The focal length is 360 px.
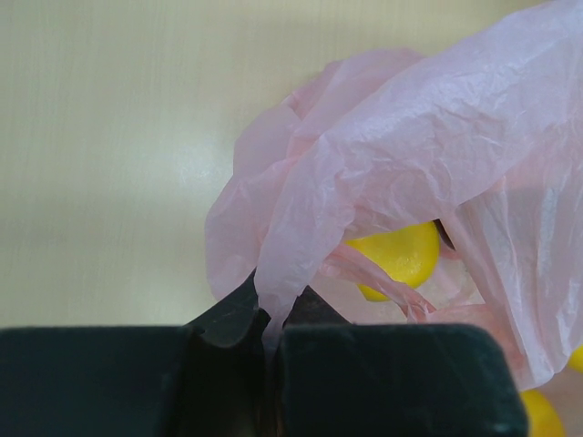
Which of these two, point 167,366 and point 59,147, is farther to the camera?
point 59,147

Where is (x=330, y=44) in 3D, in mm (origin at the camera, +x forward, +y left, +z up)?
(264, -27, 134)

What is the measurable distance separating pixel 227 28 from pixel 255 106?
0.06 meters

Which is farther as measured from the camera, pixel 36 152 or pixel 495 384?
pixel 36 152

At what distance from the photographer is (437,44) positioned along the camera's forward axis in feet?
0.89

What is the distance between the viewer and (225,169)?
26.1 cm

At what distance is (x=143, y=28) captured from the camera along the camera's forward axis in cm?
25.3

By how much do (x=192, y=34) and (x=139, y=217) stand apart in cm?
13.8

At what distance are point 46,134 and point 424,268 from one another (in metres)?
0.28

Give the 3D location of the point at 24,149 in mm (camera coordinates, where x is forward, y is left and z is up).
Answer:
(250, 191, 52)

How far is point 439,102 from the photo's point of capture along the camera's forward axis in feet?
0.39

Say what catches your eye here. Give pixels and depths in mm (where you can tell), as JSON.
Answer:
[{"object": "lemon", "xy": [398, 256], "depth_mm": 220}, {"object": "pink film", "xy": [301, 228]}]

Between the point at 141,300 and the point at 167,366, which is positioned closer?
the point at 167,366

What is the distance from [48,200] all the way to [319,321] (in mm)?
254

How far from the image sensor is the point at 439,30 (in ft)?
0.89

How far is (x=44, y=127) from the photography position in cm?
25.0

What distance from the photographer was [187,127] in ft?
0.85

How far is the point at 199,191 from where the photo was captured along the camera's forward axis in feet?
0.85
